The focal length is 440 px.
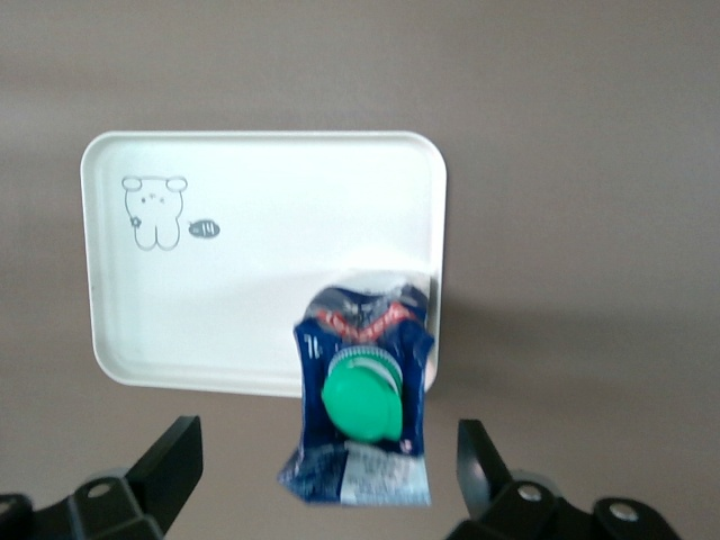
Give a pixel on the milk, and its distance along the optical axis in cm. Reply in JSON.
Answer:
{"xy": [362, 394], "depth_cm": 19.0}

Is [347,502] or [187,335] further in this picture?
[187,335]

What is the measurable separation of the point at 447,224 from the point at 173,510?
27.8cm

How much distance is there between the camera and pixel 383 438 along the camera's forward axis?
19.3 centimetres

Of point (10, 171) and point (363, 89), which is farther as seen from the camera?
point (10, 171)

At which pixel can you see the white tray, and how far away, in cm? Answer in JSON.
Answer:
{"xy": [259, 249], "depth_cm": 36.6}

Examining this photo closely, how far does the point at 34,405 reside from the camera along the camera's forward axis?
41.4 cm

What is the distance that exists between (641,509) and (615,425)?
1.021ft

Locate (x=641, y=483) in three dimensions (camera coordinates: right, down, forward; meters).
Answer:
(0.234, 0.178, 0.362)

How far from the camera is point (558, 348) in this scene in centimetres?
35.5

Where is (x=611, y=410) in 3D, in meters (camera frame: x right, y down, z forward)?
(0.206, 0.115, 0.357)

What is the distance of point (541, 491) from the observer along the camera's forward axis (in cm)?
10.4

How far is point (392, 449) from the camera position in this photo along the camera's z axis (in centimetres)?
19.5

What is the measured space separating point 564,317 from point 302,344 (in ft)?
0.773

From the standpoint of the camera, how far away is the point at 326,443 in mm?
198

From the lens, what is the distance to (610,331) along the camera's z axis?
0.349 metres

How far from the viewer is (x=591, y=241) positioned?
0.341 meters

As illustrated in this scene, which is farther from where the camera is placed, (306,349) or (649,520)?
(306,349)

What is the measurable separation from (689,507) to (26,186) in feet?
2.080
